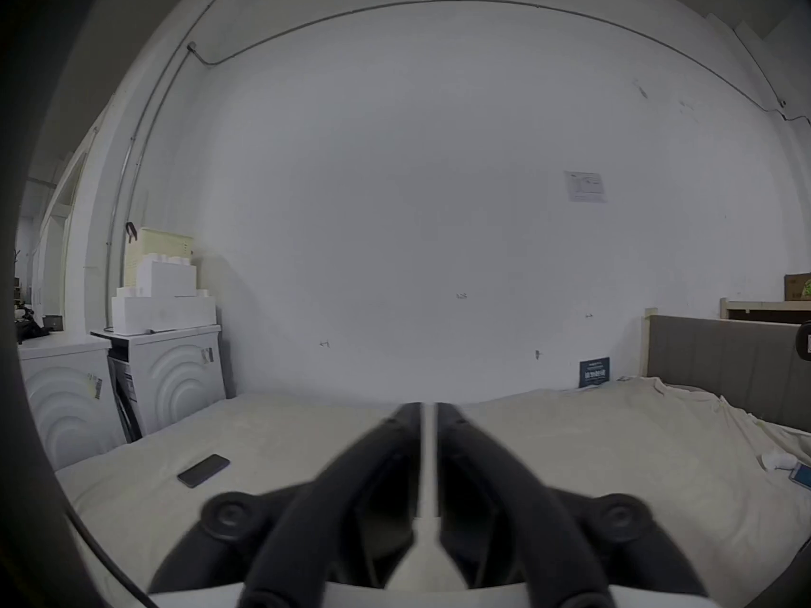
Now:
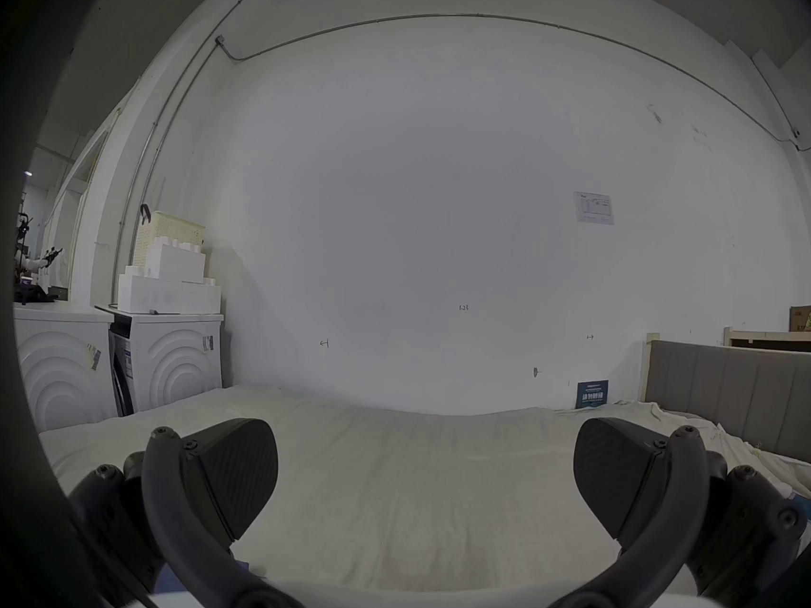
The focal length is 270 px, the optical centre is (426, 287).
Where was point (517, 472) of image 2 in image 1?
[529, 457]
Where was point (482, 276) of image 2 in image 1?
[477, 263]
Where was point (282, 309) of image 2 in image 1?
[278, 313]
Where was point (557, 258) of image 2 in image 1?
[551, 240]
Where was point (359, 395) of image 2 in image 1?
[364, 392]
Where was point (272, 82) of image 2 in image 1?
[247, 83]
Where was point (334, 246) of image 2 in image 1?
[325, 245]
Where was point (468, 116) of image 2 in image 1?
[451, 102]
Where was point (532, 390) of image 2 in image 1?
[535, 373]
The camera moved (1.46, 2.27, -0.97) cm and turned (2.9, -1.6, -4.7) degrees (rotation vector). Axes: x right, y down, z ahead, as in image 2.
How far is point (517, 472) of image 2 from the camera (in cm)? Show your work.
Same point in image 1: (529, 457)
Lens distortion: too large to triangulate
Depth by eye: about 59.0 cm
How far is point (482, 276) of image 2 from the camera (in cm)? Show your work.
Same point in image 1: (477, 263)
Lens distortion: small
Without the rotation = (477, 263) rotated by (-2.9, 1.6, 4.7) degrees = (486, 281)
Shift in y = 281 - 276 = 5 px, too small to triangulate
Depth by eye: about 119.1 cm
